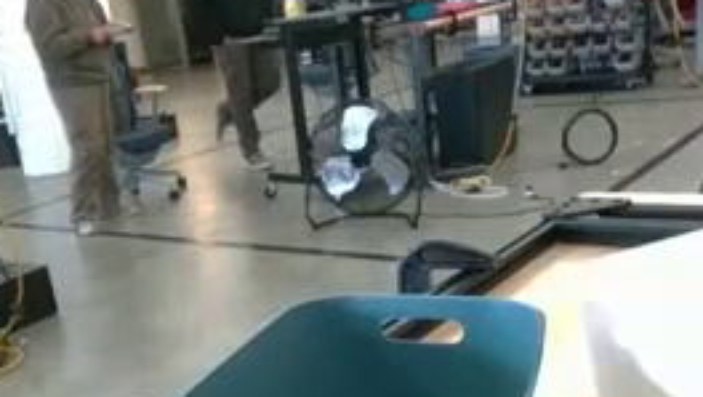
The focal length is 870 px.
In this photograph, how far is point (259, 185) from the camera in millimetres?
5356

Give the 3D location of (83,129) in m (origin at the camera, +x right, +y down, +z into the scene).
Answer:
(-1.503, -0.394, 4.723)

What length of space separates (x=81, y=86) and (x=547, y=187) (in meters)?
2.480

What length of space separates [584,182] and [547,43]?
1513 millimetres

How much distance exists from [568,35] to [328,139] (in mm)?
1653

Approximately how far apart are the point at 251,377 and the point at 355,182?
4.176 metres

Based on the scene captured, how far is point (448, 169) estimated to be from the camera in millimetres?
4932

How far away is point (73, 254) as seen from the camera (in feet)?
15.081

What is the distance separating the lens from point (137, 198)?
214.35 inches

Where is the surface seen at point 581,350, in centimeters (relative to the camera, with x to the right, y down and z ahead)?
(14.1, 9.6, 56.3)

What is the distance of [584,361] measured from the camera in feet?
1.789

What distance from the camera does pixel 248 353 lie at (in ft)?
1.496

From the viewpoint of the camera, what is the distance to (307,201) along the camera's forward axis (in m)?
4.856

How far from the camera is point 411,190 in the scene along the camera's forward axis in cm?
464.5

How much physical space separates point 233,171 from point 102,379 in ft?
9.275

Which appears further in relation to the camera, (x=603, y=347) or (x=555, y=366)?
(x=555, y=366)

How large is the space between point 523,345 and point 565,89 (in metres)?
5.354

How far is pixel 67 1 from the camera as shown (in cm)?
451.9

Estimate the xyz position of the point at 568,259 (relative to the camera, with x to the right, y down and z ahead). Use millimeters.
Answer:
(194, 59, 837)
